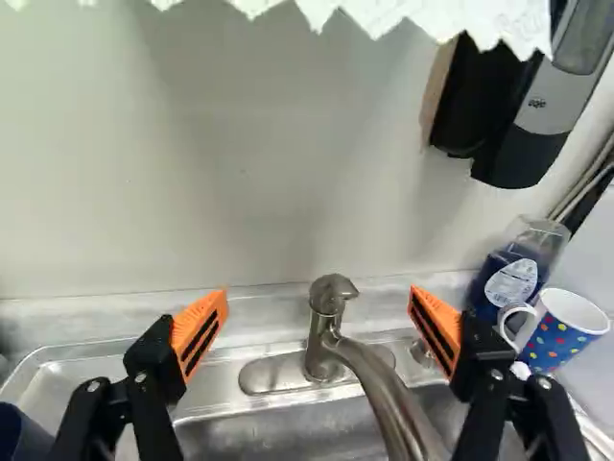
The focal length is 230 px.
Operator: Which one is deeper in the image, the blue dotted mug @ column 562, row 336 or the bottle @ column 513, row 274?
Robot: The bottle
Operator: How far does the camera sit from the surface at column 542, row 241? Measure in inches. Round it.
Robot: ~14 in
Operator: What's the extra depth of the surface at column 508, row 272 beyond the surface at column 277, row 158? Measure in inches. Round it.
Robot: ~4 in
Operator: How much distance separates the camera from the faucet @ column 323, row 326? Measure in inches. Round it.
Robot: ~12 in
